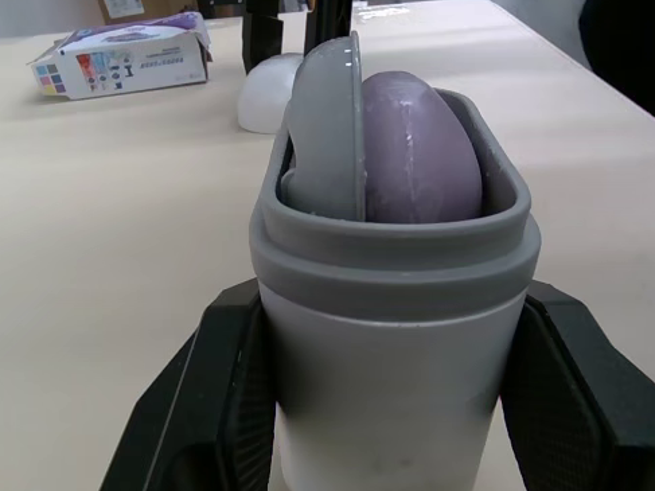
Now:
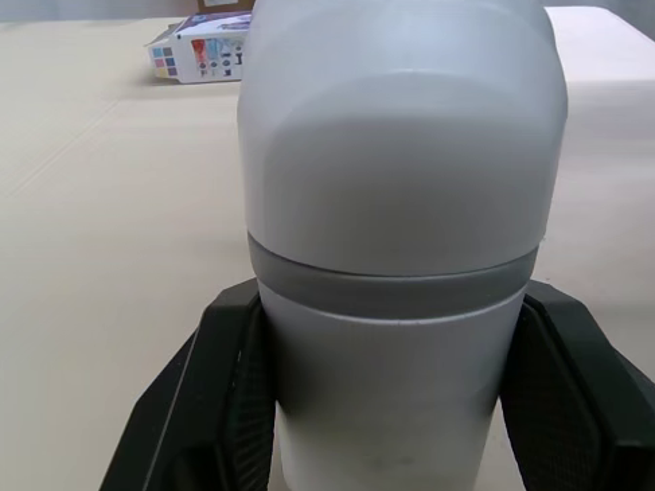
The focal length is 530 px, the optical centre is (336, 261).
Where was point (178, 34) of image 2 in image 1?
[61, 50]
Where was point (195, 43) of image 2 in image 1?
[80, 58]
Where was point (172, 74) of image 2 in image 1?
[61, 91]
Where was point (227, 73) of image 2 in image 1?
[118, 86]
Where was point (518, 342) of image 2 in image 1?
on the gripper
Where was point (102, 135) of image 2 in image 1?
out of view
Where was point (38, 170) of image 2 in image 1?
out of view
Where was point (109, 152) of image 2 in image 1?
out of view
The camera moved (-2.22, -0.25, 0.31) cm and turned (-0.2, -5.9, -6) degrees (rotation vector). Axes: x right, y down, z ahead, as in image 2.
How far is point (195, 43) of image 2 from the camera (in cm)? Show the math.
In image 1: (80, 58)
Lens distortion: small
Without the rotation = (80, 58) rotated by (0.2, 5.9, 6) degrees = (165, 42)
Shift in x = 165 - 195 = -30 px
Pixels from centre = 165 - 336 = -171 px
Depth = (focal length * move right - pixels from centre * move ahead) / shift = (530 * (-2.22) - (-171) * 0.31) / (-30) = (-1176.6 - (-53.01)) / (-30) = -1123.59 / (-30) = 37.5 cm
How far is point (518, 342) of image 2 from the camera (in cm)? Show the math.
In image 1: it moves with the camera, so can't triangulate
Depth by eye ~ 8.0 cm
